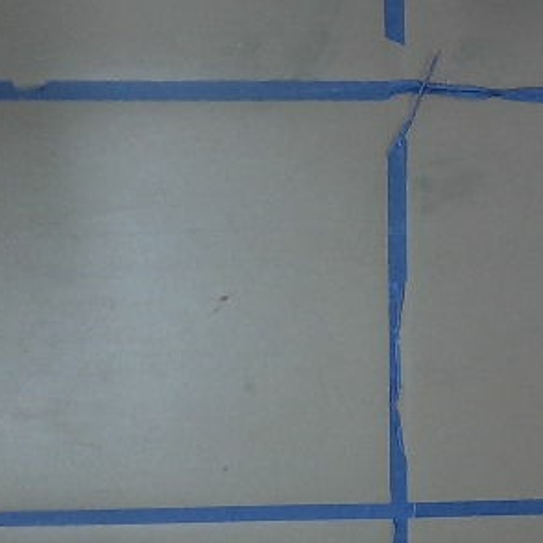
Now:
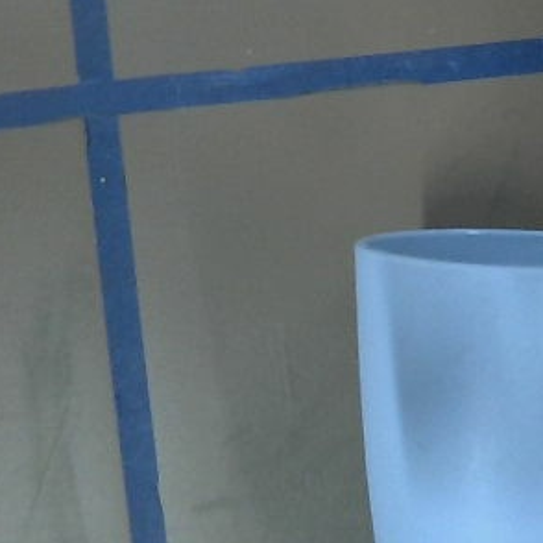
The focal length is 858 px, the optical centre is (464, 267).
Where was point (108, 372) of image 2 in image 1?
out of view
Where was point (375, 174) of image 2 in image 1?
out of view
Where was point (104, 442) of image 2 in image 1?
out of view
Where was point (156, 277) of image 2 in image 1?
out of view
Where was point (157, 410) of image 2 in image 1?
out of view
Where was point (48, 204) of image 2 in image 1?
out of view
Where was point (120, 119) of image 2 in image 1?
out of view
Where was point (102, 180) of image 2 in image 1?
out of view
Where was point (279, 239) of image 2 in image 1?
out of view
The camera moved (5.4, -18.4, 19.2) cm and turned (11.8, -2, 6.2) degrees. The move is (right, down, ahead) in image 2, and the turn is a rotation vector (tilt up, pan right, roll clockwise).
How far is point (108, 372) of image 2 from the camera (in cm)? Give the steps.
Same point in image 1: out of view, so can't triangulate
Estimated depth ≈ 24.7 cm
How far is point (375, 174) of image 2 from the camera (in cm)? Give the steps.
Same point in image 1: out of view, so can't triangulate
Estimated depth ≈ 24.7 cm
